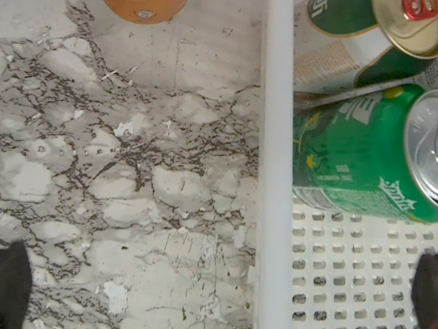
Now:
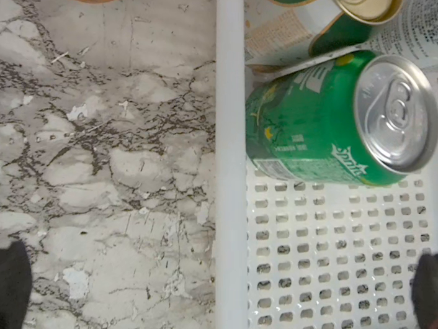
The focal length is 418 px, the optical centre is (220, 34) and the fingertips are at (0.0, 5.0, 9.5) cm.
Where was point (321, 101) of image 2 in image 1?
[369, 132]
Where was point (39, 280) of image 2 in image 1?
[80, 291]
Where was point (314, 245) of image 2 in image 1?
[350, 279]
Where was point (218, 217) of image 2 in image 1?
[259, 241]
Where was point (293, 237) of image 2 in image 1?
[329, 269]
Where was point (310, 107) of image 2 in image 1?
[356, 138]
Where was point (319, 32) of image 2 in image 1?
[368, 64]
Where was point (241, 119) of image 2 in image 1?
[288, 145]
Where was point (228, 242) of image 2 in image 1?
[271, 266]
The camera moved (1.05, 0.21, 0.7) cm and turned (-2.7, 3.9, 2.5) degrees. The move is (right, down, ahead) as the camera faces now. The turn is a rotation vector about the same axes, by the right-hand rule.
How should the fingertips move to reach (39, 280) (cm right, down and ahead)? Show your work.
In image 1: (80, 291)
Lens distortion: small
Without the rotation = (80, 291) rotated by (2.7, -3.9, -2.5) degrees = (63, 277)
Disparity in x = 63 - 39 = 24 px
Pixels from centre = 63 - 220 = -157 px
Depth = (focal length * move right - pixels from centre * move ahead) / disparity = (418 * 1.05 - (-157) * 0.7) / 24 = (438.9 - (-109.9)) / 24 = 548.8 / 24 = 22.9 cm
Right of the camera ≈ -9.9 cm
Down from the camera ≈ 12.6 cm
Offset = (right, down, depth) - fingertips = (-9.9, 12.6, 22.9) - (0.0, 5.0, 9.5) = (-9.9, 7.6, 13.4) cm
If I closed now, would that point be between the fingertips? no
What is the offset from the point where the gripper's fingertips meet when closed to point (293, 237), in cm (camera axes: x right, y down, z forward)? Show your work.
In image 1: (329, 269)
Lens distortion: small
Without the rotation = (329, 269) rotated by (2.7, -3.9, -2.5) degrees = (306, 236)
Disparity in x = 306 - 293 = 13 px
Pixels from centre = 306 - 220 = 86 px
Depth = (focal length * move right - pixels from centre * move ahead) / disparity = (418 * 1.05 - 86 * 0.7) / 13 = (438.9 - 60.2) / 13 = 378.7 / 13 = 29.1 cm
Right of the camera ≈ 5.1 cm
Down from the camera ≈ 13.3 cm
Offset = (right, down, depth) - fingertips = (5.1, 13.3, 29.1) - (0.0, 5.0, 9.5) = (5.1, 8.3, 19.6) cm
If I closed now, would that point be between the fingertips? no
